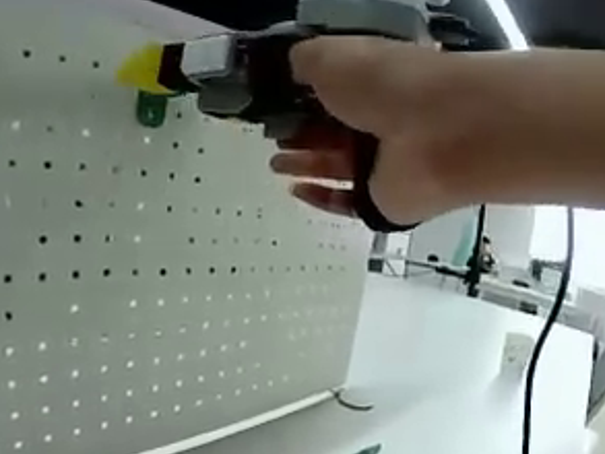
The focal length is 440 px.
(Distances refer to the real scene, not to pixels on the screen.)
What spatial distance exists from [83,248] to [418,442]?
1.387 ft

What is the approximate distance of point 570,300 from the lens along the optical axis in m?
3.247

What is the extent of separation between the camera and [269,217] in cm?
43.1

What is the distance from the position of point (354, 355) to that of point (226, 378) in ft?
1.350

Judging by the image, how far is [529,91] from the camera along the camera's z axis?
130 mm

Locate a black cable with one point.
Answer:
[527, 413]

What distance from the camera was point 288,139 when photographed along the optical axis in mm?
267

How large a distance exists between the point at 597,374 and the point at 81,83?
46.32 inches

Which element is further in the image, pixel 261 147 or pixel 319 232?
pixel 319 232

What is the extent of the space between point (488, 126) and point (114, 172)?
25.5 centimetres

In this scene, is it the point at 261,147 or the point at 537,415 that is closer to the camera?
the point at 261,147

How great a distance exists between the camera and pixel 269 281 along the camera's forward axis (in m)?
0.442

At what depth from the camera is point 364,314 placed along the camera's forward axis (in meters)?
1.159

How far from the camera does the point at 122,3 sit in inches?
11.21

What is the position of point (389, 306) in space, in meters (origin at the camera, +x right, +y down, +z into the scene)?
(0.275, 0.239, 1.346)

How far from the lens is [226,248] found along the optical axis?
1.283 feet

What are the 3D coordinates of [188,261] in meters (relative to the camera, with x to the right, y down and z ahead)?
(-0.095, 0.028, 0.360)

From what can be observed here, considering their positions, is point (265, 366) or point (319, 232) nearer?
point (265, 366)
